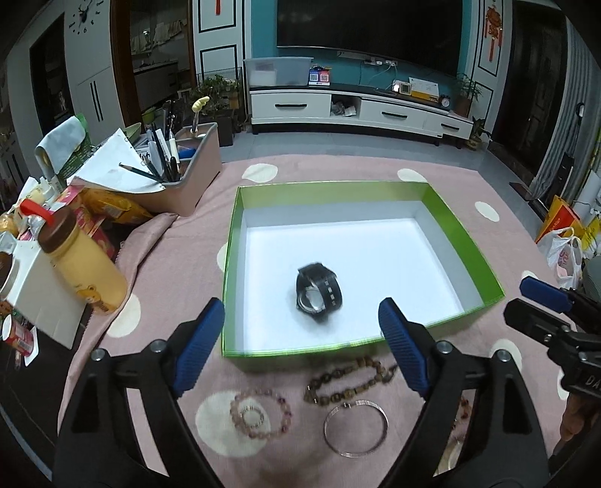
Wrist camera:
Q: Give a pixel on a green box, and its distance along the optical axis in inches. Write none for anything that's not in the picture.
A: (464, 253), 9 inches
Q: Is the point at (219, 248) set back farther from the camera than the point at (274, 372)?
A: Yes
